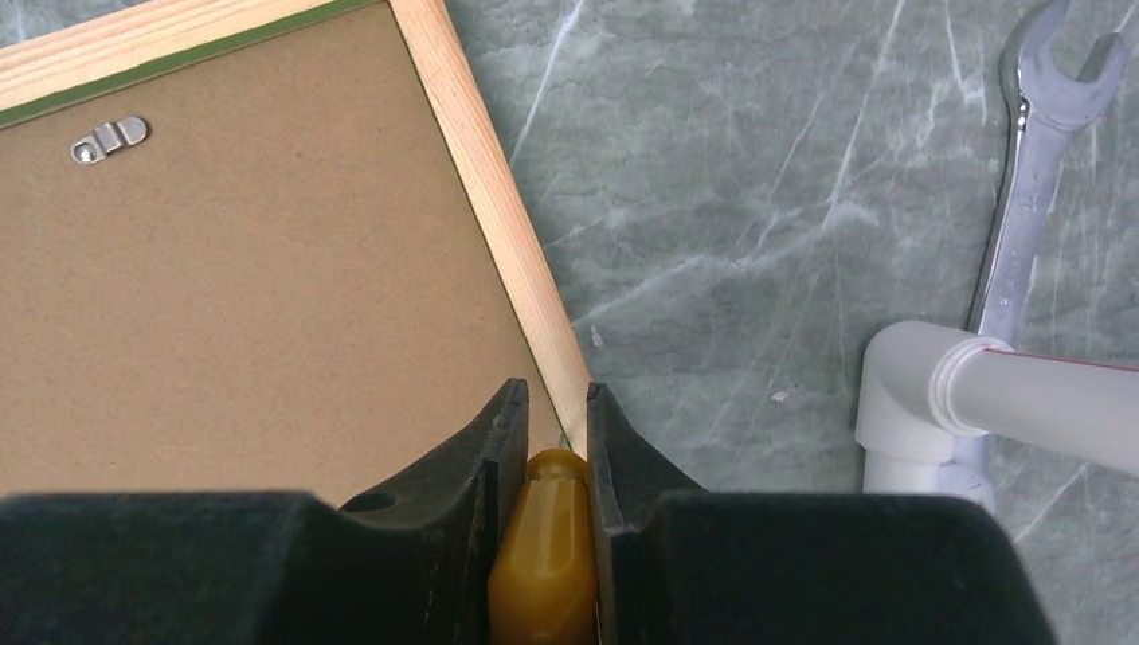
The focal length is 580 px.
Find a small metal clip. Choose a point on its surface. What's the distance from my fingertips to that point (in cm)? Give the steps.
Where the fingertips would meet: at (557, 393), depth ≈ 14.9 cm
Small metal clip: at (116, 135), depth ≈ 18.1 cm
Forward = object depth − fingertip depth = 18.1 − 14.9 = 3.2 cm
Right of the fingertips ≈ -14.0 cm
Down from the fingertips ≈ -7.7 cm
Distance = √(forward² + right² + down²) = √(3.2² + (-14.0)² + (-7.7)²) = 16.3 cm
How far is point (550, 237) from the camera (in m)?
0.207
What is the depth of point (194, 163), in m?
0.186
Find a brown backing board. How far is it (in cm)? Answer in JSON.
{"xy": [262, 335], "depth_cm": 19.6}
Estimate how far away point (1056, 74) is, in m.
0.224
